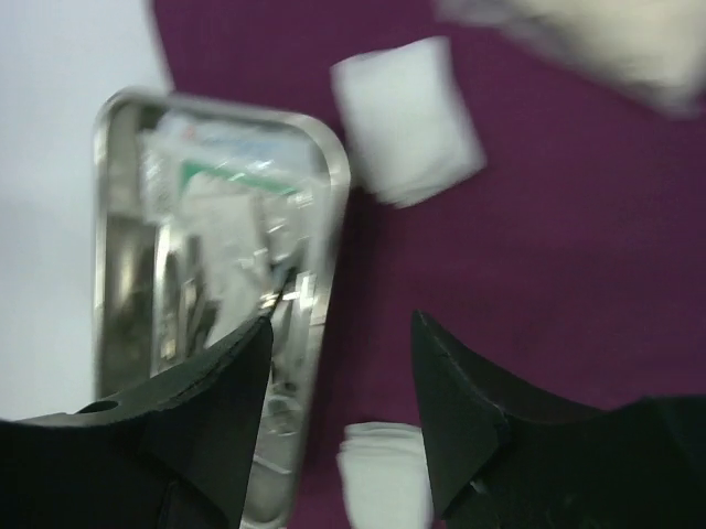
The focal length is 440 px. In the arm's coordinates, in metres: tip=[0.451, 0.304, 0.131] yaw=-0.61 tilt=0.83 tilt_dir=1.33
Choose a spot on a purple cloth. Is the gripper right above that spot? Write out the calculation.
Purple cloth: at (559, 261)
Going straight down, the gripper lands at: (410, 283)
Offset right in the image ≈ 0.073 m
Offset up in the image ≈ 0.014 m
Image right, in the arm's axes = (cos(yaw), sin(yaw)) = (cos(-0.61), sin(-0.61)) = (0.820, -0.573)
Image up, in the arm's axes = (-sin(yaw), cos(yaw)) = (0.573, 0.820)
Move = offset right × image right + offset up × image up = 0.073 × (0.820, -0.573) + 0.014 × (0.573, 0.820) = (0.068, -0.030) m
Goal = tip + move = (0.451, 0.304) + (0.068, -0.030) = (0.519, 0.274) m
Length of the move = √(0.068² + (-0.030)²) = 0.074 m
Lined up (within 0.02 m)? 0.074 ≥ 0.02, so no
